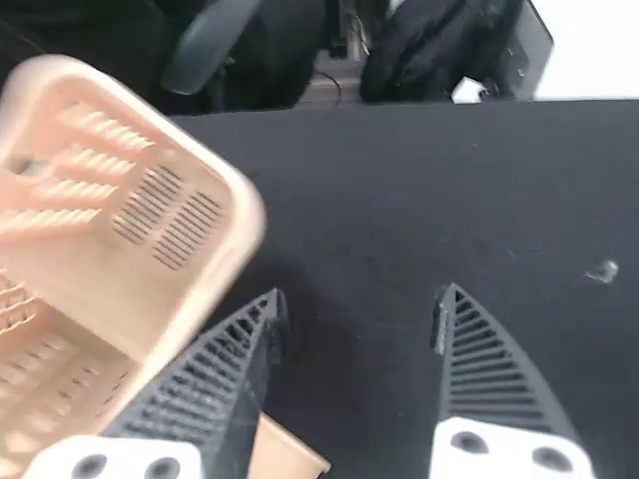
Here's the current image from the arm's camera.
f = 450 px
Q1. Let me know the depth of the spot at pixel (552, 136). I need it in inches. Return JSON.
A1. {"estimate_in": 14.0}

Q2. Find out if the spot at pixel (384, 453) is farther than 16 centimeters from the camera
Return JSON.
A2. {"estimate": true}

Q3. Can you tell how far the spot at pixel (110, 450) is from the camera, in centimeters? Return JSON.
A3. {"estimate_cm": 7.4}

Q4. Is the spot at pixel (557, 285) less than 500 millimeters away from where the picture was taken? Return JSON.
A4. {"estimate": true}

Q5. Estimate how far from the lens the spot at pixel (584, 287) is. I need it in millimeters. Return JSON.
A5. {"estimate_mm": 290}

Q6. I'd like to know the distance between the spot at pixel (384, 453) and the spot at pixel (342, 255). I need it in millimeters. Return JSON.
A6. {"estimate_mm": 125}

